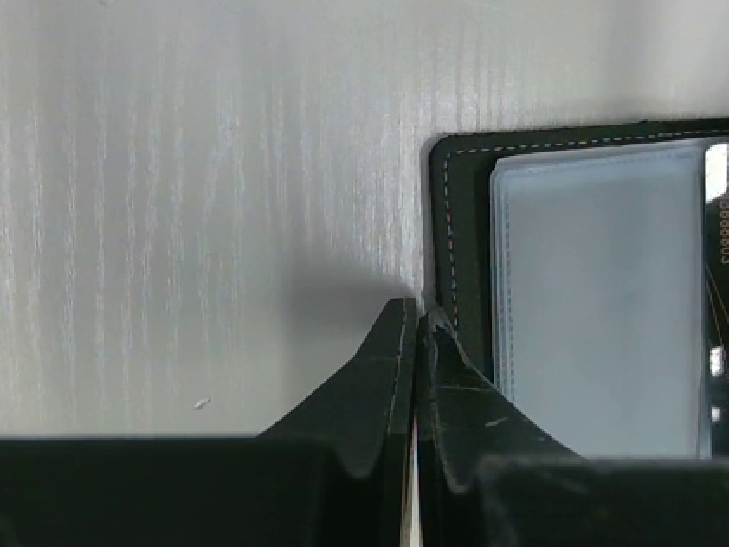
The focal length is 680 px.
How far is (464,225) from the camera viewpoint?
14.7 cm

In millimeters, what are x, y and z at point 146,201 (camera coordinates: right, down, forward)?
(-42, -14, 132)

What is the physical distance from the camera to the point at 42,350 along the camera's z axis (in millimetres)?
134

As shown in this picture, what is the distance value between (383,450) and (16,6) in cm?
10.1

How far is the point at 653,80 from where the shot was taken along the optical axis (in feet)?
0.504

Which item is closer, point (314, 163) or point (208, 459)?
point (208, 459)

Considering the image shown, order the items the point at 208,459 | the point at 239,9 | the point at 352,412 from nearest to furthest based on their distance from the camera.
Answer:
the point at 208,459, the point at 352,412, the point at 239,9

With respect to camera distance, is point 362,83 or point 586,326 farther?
point 586,326

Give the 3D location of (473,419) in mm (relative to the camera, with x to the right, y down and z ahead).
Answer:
(14, 18, 84)

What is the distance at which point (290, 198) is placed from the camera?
0.139m

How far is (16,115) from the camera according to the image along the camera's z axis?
12.3cm

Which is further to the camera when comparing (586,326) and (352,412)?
(586,326)

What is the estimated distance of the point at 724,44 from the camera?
0.156m

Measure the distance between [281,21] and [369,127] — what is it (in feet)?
0.089

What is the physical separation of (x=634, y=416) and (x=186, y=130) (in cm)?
12.4

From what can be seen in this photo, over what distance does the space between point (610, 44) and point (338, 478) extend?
5.47 inches

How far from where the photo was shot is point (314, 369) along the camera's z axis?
0.149 meters

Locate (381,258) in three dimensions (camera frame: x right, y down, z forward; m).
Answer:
(0.004, -0.003, 0.147)

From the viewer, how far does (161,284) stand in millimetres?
137

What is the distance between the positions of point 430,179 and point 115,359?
74 millimetres

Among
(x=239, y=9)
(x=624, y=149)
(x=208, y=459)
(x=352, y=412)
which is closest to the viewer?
(x=208, y=459)

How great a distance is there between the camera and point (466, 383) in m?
0.098

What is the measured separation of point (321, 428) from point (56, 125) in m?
0.080
